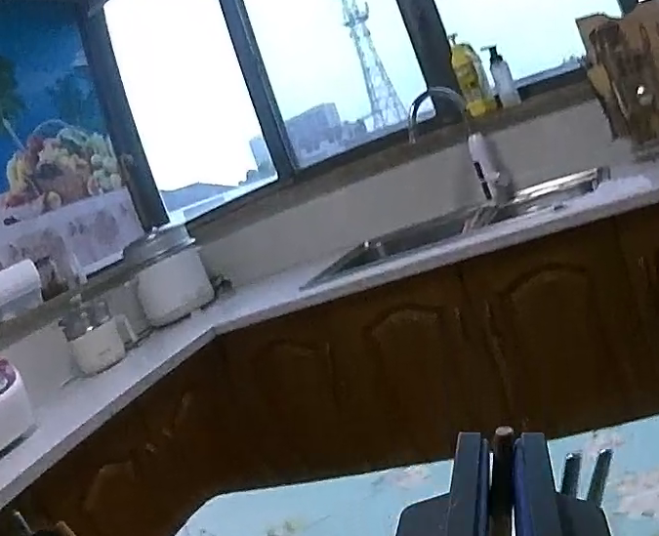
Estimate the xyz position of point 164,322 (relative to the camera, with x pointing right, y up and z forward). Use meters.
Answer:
(-0.567, -0.176, 1.989)

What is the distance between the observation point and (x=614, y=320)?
3.875 feet

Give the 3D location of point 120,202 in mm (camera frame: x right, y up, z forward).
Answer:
(-876, 268, 2381)

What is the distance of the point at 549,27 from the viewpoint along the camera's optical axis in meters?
1.72

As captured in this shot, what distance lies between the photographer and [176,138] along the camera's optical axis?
2.39 meters

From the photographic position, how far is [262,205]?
2.16 meters

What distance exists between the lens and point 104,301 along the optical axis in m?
1.88

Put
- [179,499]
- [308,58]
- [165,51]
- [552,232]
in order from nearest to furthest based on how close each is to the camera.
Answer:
[552,232]
[179,499]
[308,58]
[165,51]

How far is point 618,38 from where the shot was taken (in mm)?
1338

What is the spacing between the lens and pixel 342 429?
1.54 m

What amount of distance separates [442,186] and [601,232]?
2.398 feet

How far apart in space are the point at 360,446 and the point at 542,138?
1015 millimetres

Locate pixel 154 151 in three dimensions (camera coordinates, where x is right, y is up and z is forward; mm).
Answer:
(-757, 482, 2451)

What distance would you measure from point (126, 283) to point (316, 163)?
0.78 metres

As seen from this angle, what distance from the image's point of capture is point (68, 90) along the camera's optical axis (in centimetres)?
224.0

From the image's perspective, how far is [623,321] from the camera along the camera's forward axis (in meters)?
1.17

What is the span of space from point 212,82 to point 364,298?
1286mm

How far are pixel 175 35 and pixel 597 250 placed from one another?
187.5 centimetres

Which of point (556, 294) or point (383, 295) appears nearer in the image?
point (556, 294)

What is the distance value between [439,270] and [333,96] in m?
1.01

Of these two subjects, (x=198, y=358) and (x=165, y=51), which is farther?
(x=165, y=51)

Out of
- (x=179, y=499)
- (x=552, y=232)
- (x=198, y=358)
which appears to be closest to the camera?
(x=552, y=232)

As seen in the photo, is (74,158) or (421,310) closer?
(421,310)
